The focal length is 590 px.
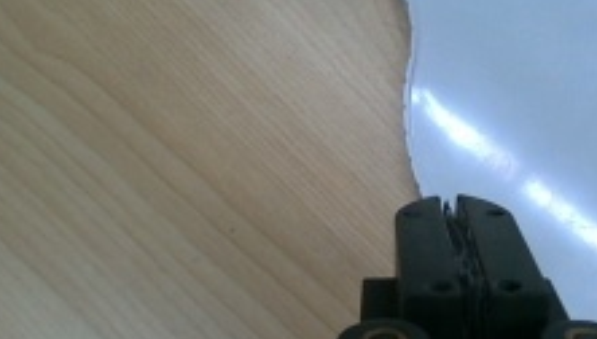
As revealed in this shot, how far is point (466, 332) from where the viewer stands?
0.079 m

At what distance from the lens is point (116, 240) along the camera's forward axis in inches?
9.97

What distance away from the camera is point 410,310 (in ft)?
0.259

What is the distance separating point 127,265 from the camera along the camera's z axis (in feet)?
0.818

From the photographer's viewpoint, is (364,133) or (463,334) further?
(364,133)

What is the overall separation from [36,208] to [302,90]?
12.4 centimetres

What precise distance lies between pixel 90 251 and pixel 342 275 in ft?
0.351

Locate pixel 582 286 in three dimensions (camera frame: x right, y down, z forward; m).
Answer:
(0.095, 0.039, 0.182)

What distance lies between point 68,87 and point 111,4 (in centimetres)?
4.1

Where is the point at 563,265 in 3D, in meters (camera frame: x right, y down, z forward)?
(0.090, 0.032, 0.186)

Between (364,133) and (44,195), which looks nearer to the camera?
(364,133)

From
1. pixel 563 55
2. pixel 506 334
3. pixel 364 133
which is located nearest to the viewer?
pixel 506 334

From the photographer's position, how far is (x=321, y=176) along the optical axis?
0.232 m

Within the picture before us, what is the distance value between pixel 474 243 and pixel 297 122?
0.503 ft

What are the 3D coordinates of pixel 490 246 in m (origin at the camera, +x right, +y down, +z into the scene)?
(0.031, 0.012, 0.090)

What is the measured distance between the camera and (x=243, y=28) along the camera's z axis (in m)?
0.257

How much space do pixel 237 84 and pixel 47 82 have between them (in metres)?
0.088

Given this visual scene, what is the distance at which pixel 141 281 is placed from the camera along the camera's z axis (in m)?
0.246

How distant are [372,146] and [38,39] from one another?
0.525 feet

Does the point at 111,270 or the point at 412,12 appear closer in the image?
the point at 412,12

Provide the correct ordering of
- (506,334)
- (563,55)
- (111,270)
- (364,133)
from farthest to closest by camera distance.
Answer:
1. (111,270)
2. (364,133)
3. (563,55)
4. (506,334)

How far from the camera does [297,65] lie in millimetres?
246

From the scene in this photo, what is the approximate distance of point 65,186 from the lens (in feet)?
0.871
